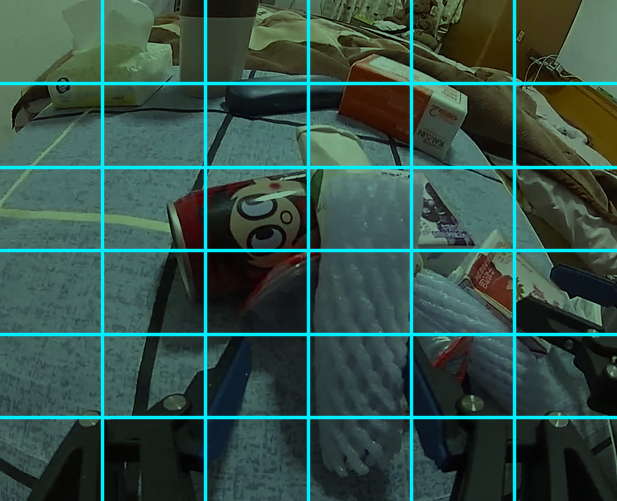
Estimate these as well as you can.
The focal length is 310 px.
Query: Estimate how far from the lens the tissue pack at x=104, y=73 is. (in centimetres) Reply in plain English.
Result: Its depth is about 22.6 centimetres.
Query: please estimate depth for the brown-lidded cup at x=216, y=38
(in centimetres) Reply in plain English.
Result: It's about 24.7 centimetres away.
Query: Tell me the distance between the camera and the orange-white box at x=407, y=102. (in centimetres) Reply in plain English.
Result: It's roughly 27.7 centimetres from the lens.
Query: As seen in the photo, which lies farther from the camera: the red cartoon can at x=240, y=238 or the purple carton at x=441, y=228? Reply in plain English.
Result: Looks like the purple carton.
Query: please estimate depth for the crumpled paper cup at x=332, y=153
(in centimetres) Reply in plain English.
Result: Somewhere near 14.0 centimetres.
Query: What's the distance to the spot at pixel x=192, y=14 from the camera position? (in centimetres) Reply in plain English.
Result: Maybe 22.3 centimetres.
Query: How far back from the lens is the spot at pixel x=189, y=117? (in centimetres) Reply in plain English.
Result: The spot at pixel x=189, y=117 sits about 25.6 centimetres away.
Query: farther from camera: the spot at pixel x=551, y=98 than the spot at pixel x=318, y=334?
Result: yep
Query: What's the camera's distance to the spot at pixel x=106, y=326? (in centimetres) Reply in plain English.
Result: Close to 12.2 centimetres.
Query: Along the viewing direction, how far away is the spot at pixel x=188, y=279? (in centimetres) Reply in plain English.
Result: About 12.0 centimetres from the camera.
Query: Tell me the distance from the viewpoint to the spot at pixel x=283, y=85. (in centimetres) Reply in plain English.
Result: Depth: 29.3 centimetres.
